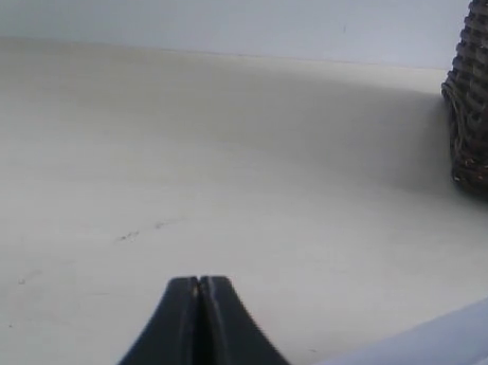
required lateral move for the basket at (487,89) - right
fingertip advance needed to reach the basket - 0.326 m
